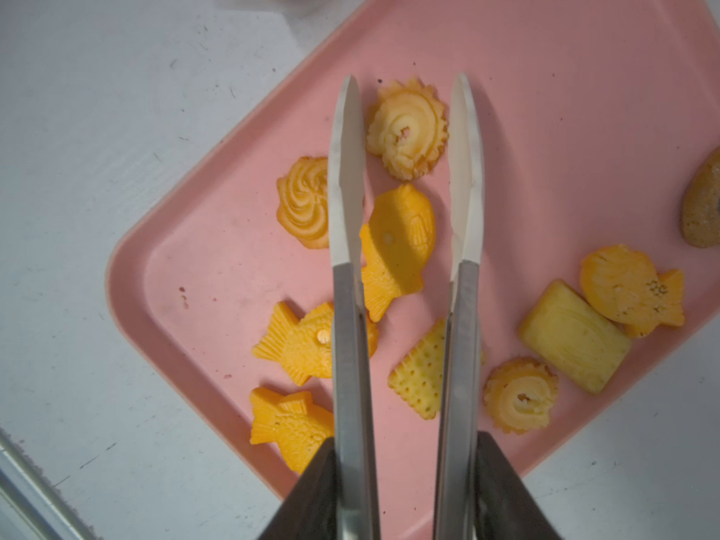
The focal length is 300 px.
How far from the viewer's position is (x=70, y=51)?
0.17 m

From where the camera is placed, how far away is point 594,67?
0.16 meters

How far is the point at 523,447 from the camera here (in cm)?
16.7

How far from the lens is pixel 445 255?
16.4 cm

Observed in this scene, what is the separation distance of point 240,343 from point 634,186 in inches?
9.25

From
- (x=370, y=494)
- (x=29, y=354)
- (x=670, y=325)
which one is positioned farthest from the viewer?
(x=29, y=354)

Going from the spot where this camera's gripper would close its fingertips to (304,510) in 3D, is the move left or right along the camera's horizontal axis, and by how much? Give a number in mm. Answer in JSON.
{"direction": "left", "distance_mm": 23}

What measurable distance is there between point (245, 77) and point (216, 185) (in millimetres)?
54

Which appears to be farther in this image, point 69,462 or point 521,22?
point 69,462

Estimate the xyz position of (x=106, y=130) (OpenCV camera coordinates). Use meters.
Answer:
(-0.130, -0.067, 0.168)

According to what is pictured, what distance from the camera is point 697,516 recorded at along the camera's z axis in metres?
0.18

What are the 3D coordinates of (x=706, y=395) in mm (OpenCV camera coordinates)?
(214, 73, 170)

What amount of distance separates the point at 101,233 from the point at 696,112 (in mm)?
330

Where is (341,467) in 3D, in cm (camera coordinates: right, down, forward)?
(-0.4, 4.7, 7.6)

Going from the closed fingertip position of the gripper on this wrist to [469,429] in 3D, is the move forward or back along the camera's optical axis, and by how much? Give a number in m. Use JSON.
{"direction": "back", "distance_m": 0.018}

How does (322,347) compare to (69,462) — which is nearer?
(322,347)

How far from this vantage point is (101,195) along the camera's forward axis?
170 millimetres

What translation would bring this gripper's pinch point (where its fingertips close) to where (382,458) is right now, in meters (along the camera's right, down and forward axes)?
(0.002, 0.048, 0.079)

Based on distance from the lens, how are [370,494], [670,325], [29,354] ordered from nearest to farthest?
[370,494] → [670,325] → [29,354]

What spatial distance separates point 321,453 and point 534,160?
16.7 cm

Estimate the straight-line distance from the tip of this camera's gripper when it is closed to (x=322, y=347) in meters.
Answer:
0.08

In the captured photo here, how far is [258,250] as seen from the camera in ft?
0.55

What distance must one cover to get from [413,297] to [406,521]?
124 millimetres

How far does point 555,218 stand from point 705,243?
8.0cm

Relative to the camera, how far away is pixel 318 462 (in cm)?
7.8

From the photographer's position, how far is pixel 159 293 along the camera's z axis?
0.563 ft

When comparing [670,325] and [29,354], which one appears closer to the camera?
[670,325]
